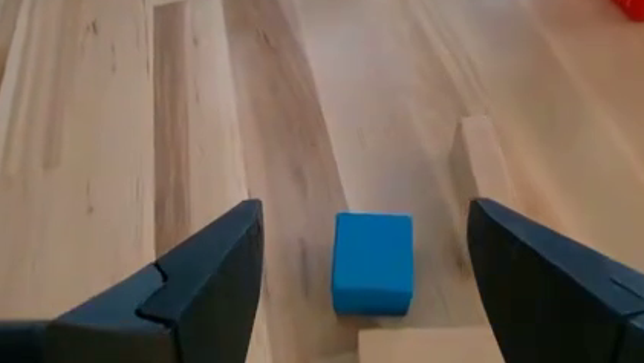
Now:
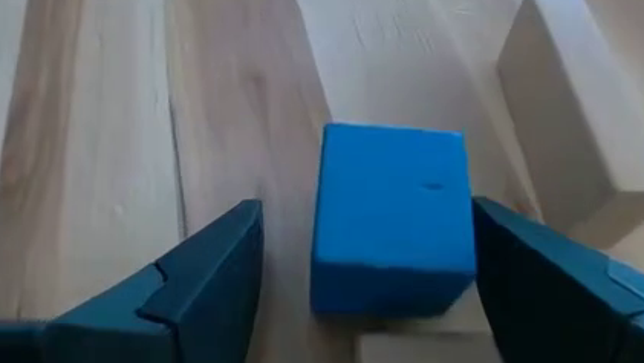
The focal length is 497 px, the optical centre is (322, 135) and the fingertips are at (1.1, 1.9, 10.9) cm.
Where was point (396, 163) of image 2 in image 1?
[375, 235]
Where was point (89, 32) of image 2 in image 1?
[194, 145]
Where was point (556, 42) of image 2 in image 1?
[470, 156]
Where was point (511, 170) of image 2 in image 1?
[453, 230]
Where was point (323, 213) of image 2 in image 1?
[336, 262]
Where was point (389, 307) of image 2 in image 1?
[374, 311]
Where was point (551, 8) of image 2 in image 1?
[470, 133]
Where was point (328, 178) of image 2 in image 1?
[339, 239]
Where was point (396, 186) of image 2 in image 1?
[375, 247]
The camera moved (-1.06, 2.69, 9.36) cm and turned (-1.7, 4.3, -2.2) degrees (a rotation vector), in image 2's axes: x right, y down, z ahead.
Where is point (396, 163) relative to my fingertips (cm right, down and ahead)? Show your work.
In image 1: (375, 235)
Lens distortion: small
Corrected for the turn = (375, 235) rotated by (1.7, -4.3, 2.2) degrees = (334, 221)
Disparity in x = 334 - 396 = -62 px
Pixels from centre = 334 - 322 = 12 px
Depth = (focal length * move right - pixels from centre * move ahead) / disparity = (497 * (-1.06) - 12 * 9.36) / (-62) = (-526.82 - 112.32) / (-62) = -639.14 / (-62) = 10.3 cm
Right of the camera = (x - centre x) * depth / focal length = (396 - 322) * 10.3 / 497 = 1.5 cm
Down from the camera = (y - centre y) * depth / focal length = (163 - 135) * 10.3 / 497 = 0.6 cm
Offset = (right, down, depth) - fingertips = (1.5, 0.6, 10.3) - (1.1, 1.9, 10.9) = (0.4, -1.3, -0.6) cm
Would closing now pinch that exact spot? maybe
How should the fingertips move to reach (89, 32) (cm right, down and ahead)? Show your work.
In image 1: (194, 145)
Lens distortion: small
Corrected for the turn = (194, 145) rotated by (1.7, -4.3, 2.2) degrees = (153, 125)
Disparity in y = 125 - 32 = 93 px
Pixels from centre = 125 - 135 = -10 px
Depth = (focal length * move down - pixels from centre * move ahead) / disparity = (497 * 2.69 - (-10) * 9.36) / 93 = (1336.93 - (-93.6)) / 93 = 1430.53 / 93 = 15.4 cm
Right of the camera = (x - centre x) * depth / focal length = (89 - 322) * 15.4 / 497 = -7.2 cm
Down from the camera = (y - centre y) * depth / focal length = (32 - 135) * 15.4 / 497 = -3.2 cm
Offset = (right, down, depth) - fingertips = (-7.2, -3.2, 15.4) - (1.1, 1.9, 10.9) = (-8.3, -5.1, 4.5) cm
Would closing now pinch that exact spot? no
